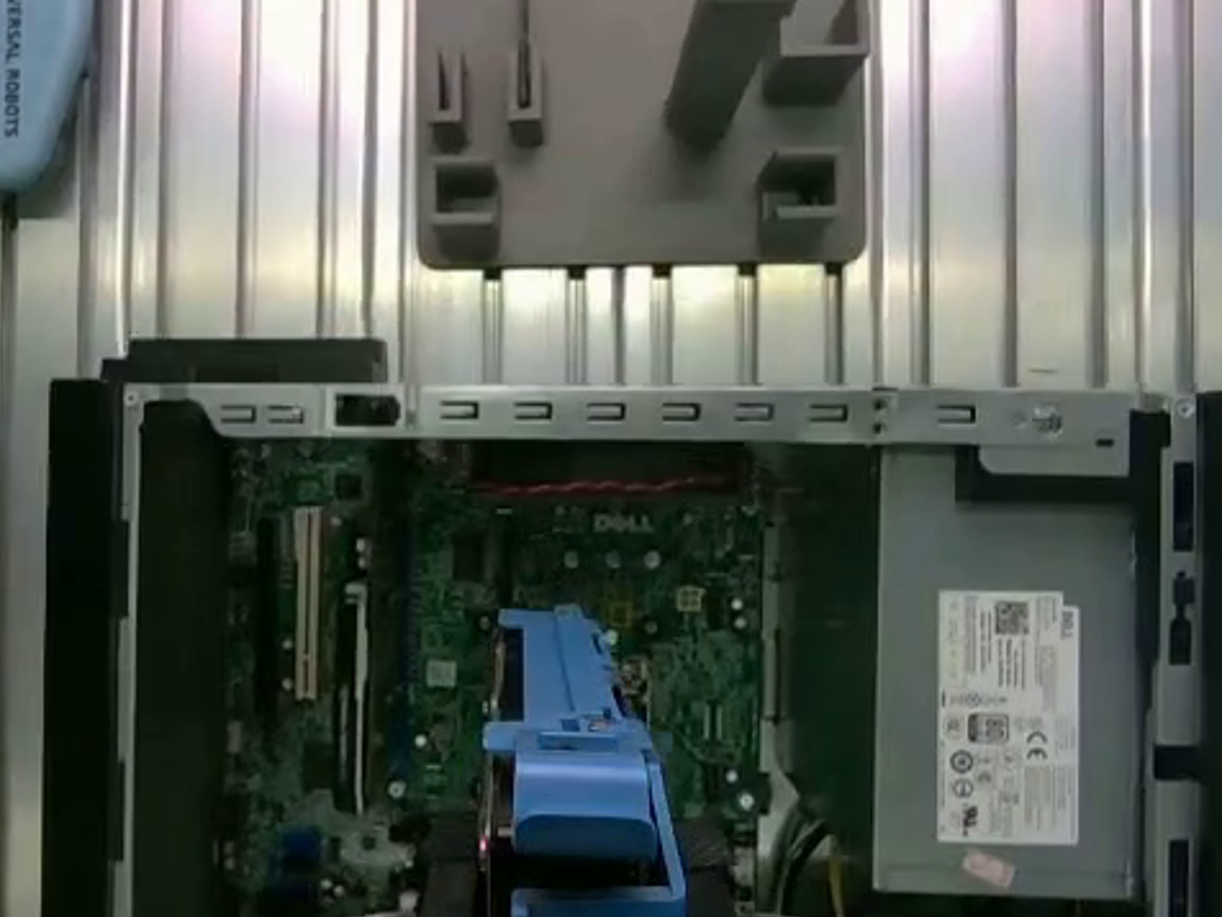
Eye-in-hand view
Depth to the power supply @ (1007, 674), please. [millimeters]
313 millimeters
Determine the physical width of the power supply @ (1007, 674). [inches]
3.2 inches
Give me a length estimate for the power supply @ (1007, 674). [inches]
4.7 inches
